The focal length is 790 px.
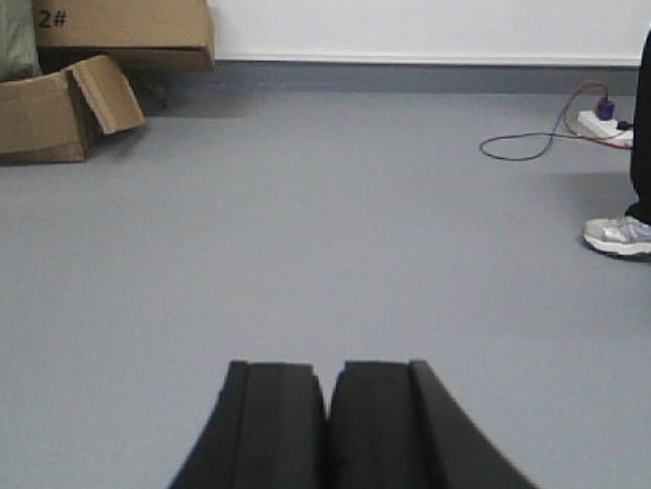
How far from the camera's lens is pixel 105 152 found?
2285 millimetres

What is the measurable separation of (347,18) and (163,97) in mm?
663

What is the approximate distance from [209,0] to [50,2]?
1.645ft

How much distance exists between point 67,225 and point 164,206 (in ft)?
0.79

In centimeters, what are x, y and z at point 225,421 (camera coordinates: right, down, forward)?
(-1.4, 2.5, 11.2)

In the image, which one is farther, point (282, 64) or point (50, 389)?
point (282, 64)

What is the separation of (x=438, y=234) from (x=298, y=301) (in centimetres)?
44.0

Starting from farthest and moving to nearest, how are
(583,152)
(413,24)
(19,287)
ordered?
(413,24)
(583,152)
(19,287)

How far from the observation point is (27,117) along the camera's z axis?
2.10 m

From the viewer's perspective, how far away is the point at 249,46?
8.634 ft

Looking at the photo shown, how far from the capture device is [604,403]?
1.44 meters

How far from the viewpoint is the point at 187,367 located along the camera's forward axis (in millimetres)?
1500

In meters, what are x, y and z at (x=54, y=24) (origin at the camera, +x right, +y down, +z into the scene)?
(-0.784, -0.638, 2.271)

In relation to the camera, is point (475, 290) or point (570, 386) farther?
point (475, 290)

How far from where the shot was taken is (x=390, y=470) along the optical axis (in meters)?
0.11

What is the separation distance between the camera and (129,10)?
7.487ft

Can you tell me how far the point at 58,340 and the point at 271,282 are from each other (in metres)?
0.46

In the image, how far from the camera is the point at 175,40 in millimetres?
2277

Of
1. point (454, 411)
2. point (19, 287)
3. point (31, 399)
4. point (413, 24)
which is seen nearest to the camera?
point (454, 411)

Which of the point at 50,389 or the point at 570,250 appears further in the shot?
the point at 570,250

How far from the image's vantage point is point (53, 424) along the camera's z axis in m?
1.37

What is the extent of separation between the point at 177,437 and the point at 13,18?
1281 millimetres

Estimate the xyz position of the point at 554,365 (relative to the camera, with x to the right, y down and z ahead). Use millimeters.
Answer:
(440, 232, 1530)
